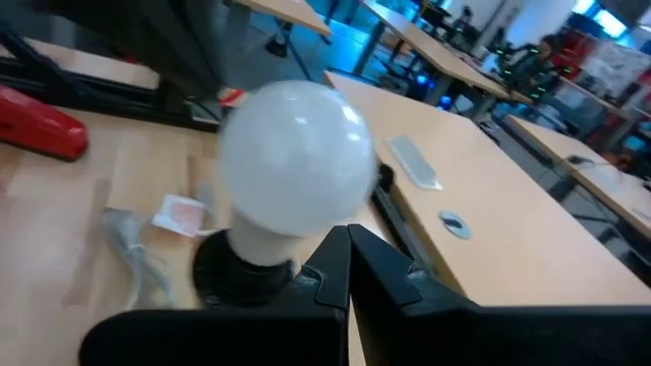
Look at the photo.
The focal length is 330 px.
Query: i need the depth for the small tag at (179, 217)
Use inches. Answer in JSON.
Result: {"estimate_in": 16.3}
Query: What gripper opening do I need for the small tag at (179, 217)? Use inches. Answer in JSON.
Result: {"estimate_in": 2.1}
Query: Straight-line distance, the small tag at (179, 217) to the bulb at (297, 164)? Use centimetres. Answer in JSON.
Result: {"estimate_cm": 35.9}
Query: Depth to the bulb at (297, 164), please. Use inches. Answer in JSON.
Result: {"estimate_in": 4.2}
